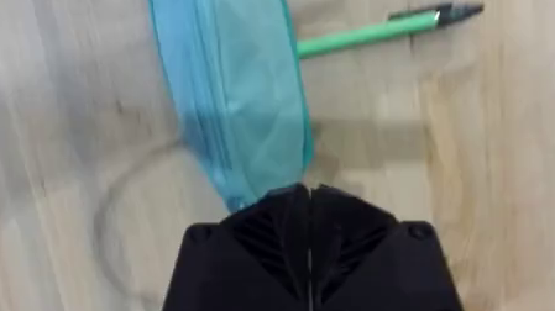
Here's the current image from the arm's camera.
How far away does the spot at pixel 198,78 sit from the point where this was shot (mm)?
About 233 mm.

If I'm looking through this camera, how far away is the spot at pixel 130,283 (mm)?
The spot at pixel 130,283 sits about 337 mm away.

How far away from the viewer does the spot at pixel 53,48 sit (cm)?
It's about 31.4 cm away.

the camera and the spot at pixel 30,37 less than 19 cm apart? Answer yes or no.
no

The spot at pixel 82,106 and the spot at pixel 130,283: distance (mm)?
131 mm

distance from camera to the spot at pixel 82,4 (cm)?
31.1 cm from the camera.

